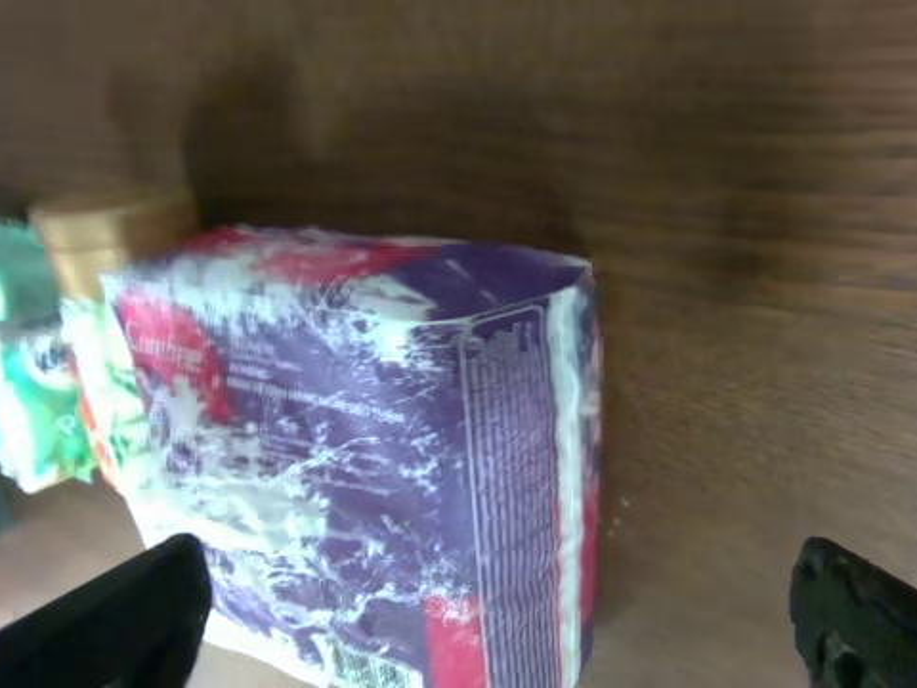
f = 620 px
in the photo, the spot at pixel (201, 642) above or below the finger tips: below
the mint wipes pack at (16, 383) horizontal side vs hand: left
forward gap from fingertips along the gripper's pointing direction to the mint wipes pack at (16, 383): 14.8 cm
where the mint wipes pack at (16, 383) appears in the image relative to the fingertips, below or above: above
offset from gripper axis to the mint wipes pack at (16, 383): left 19.7 cm, down 4.8 cm
